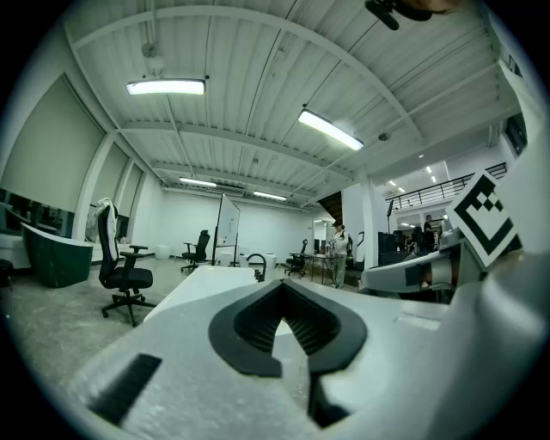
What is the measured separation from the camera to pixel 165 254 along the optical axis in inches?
135.75

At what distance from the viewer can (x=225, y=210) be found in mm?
2193

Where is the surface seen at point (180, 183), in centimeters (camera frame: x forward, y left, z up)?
(414.0, 368.4, 129.2)

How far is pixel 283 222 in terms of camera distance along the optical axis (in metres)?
5.53

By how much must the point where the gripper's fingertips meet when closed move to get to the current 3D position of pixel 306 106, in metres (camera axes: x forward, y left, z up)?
(1.373, -0.383, 1.634)

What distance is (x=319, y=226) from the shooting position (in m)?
5.25

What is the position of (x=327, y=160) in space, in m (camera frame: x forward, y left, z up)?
(2.797, -1.151, 1.349)

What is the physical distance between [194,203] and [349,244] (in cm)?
517.6

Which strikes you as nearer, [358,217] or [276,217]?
[358,217]

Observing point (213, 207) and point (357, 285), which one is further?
point (213, 207)

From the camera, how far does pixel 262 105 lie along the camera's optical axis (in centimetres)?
159.0

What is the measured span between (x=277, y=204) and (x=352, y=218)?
9.409ft

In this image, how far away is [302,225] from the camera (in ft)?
19.08

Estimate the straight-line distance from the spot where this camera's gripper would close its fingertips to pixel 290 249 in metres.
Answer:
5.51

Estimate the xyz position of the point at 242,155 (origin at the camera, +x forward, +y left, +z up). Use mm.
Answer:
(2831, 846, 1478)

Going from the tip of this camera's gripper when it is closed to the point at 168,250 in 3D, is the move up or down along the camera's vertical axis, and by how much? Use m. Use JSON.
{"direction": "down", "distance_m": 1.074}

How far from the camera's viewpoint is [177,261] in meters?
3.51

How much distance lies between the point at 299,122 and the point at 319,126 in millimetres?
509

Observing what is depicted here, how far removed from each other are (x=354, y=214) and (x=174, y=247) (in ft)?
19.75

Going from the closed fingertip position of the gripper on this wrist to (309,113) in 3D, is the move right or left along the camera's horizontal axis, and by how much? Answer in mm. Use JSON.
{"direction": "right", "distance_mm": 387}

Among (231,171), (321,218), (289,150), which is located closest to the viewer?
(289,150)

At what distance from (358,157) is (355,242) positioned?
2.25 metres

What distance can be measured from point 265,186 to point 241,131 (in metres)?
2.03

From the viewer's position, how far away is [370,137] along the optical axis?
6.180 feet

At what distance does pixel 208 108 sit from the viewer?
1.56m

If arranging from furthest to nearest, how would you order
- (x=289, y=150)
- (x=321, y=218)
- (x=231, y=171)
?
(x=321, y=218), (x=231, y=171), (x=289, y=150)

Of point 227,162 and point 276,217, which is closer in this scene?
point 227,162
